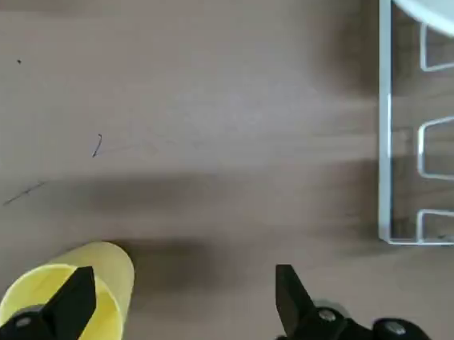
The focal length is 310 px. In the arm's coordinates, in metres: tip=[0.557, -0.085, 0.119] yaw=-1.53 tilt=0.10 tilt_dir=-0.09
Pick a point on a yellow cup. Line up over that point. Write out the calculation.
Yellow cup: pixel (34, 289)
Going straight down, the gripper lands at: (194, 220)
Error right in the image ≈ -0.110 m
Error up in the image ≈ -0.035 m
Image right, in the arm's axes = (cos(yaw), sin(yaw)) = (cos(-1.53), sin(-1.53)) = (0.041, -0.999)
Image up, in the arm's axes = (-sin(yaw), cos(yaw)) = (0.999, 0.041)
Move = error right × image right + error up × image up = -0.110 × (0.041, -0.999) + (-0.035) × (0.999, 0.041) = (-0.039, 0.108) m
Target = tip + move = (0.557, -0.085) + (-0.039, 0.108) = (0.518, 0.023) m
Distance to move = √((-0.039)² + 0.108²) = 0.115 m
Lined up before moving (within 0.02 m)? 0.115 ≥ 0.02, so no
